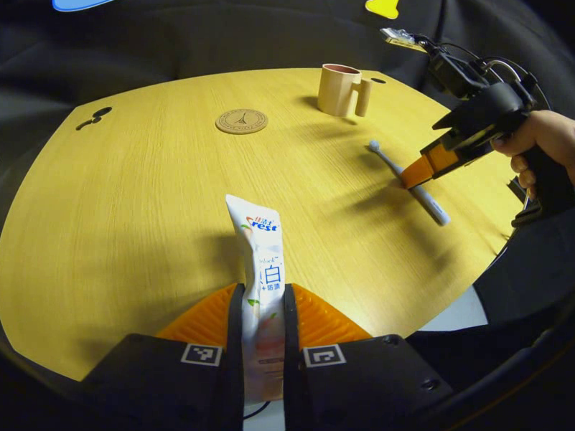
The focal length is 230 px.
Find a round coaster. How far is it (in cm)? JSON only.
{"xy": [242, 121], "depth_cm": 37.9}
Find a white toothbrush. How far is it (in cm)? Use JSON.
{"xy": [421, 194], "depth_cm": 26.8}
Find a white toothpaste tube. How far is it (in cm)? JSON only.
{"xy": [255, 219], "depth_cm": 14.3}
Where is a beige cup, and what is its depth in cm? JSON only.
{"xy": [342, 78], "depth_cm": 35.0}
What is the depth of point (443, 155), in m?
0.21
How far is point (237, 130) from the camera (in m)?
0.36
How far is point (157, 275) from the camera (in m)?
0.19
